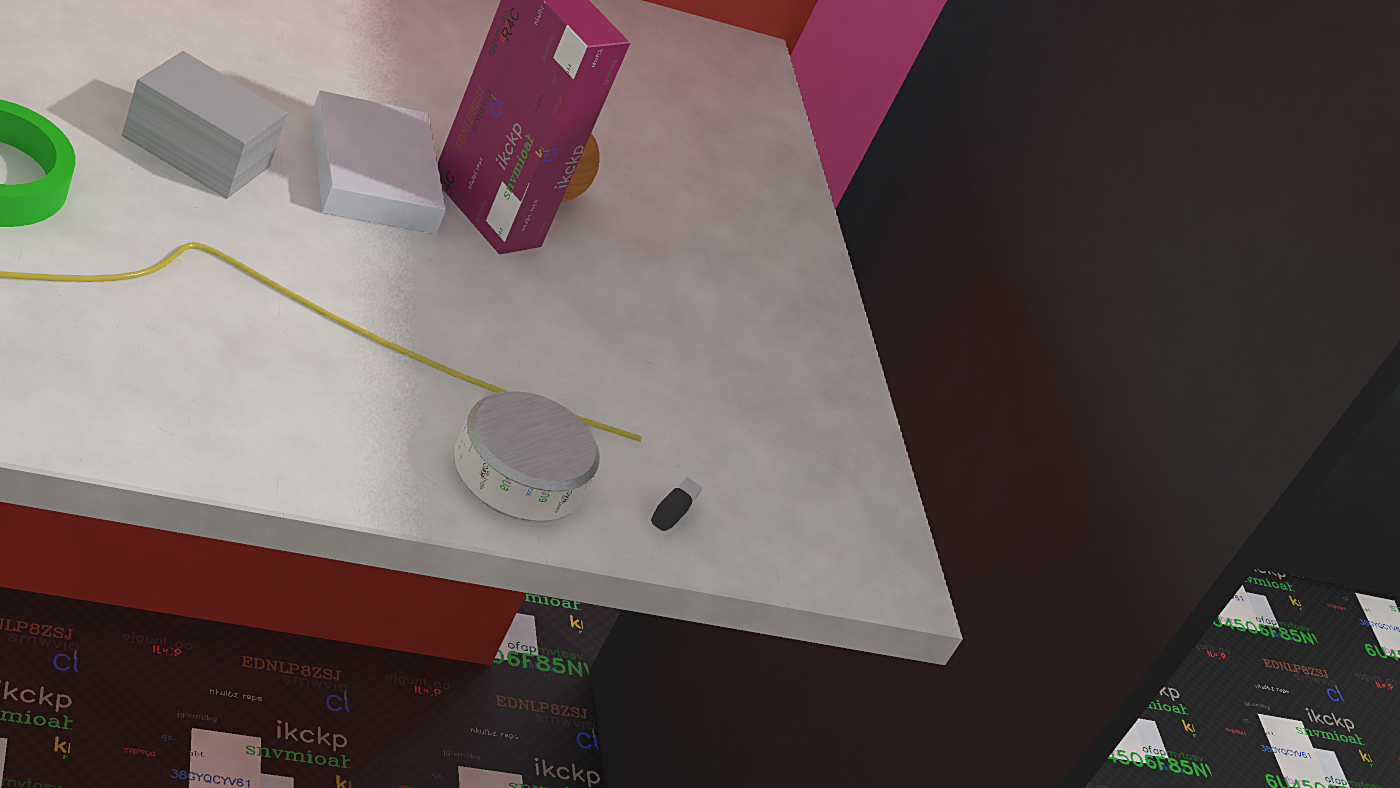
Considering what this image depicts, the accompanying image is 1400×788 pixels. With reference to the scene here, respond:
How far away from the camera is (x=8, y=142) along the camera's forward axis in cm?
139.1

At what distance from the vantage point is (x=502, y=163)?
4.874ft

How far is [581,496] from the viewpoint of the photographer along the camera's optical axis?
132.7 centimetres

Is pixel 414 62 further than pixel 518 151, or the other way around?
pixel 414 62

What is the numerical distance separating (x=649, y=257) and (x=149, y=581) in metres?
0.901

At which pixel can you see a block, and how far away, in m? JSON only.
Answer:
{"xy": [203, 124], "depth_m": 1.414}

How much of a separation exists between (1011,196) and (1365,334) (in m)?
0.489

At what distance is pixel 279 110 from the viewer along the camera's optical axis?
4.760ft

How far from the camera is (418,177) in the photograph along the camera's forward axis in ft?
4.912

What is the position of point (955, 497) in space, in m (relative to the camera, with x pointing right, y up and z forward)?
(0.202, -0.082, 1.723)

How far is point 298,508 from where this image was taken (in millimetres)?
1251

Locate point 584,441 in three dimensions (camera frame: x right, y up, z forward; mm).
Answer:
(-71, -29, 1337)

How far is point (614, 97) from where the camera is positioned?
172.2 centimetres

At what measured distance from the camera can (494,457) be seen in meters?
1.295

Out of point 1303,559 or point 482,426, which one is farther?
point 1303,559

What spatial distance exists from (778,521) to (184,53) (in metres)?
0.504

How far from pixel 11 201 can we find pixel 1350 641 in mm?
2248

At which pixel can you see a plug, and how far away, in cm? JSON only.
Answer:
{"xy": [675, 504], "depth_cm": 135.6}
